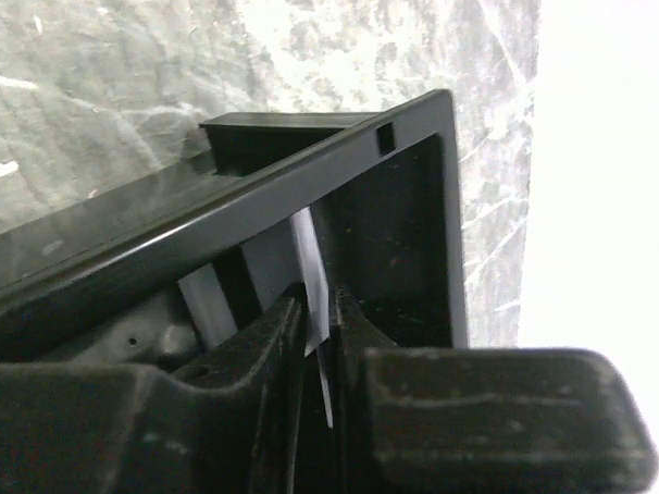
Range to the point at x=330, y=102 (millimeters)? Answer in JSON.
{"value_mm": 193}
Tell me which of the point at x=444, y=260 and the point at x=183, y=238 sits nearer to the lens. Answer in JSON.
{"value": "point at x=183, y=238"}
Tell me the distance from the camera to the point at x=83, y=149. Use millimeters. Answer in JSON.
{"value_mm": 126}
Which one is more in the foreground, the point at x=270, y=152 or the point at x=649, y=123? Answer in JSON.
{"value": "point at x=270, y=152"}
What distance separates the point at x=114, y=115 from the camera (millimeters)? Answer in JSON.
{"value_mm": 131}
Measure the point at x=270, y=152 to the point at x=444, y=260, straight line. Use millimeters. Answer in JSON.
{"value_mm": 67}
